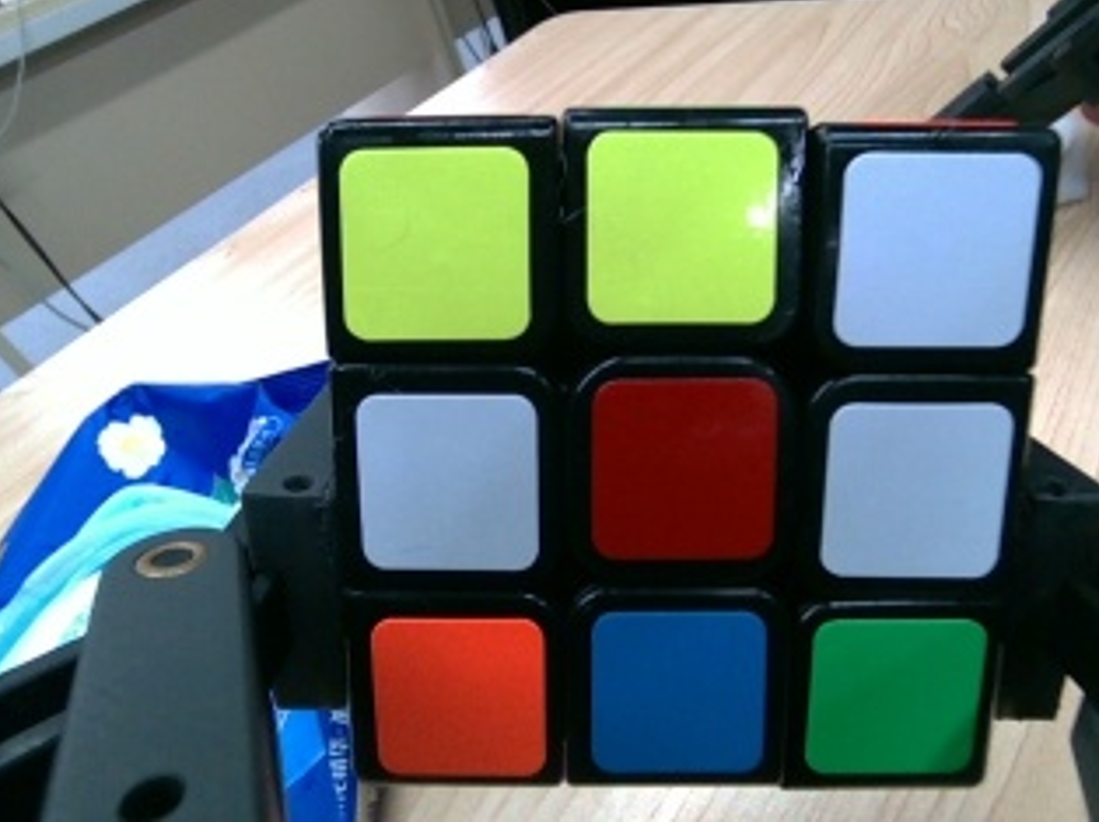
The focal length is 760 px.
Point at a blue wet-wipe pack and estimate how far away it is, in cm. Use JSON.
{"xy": [162, 456], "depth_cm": 24.9}
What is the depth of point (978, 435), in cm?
6.7
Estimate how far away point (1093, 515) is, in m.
0.07
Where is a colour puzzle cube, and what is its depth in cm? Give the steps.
Location: (684, 309)
Edge pixels: (337, 447), (1023, 447)
Apparent size = 1023 - 337 = 686 px
True size ≈ 6.2 cm
Distance from the camera = focal length · true size / apparent size = 760 · 6.2 / 686 = 6.9 cm
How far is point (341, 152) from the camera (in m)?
0.07
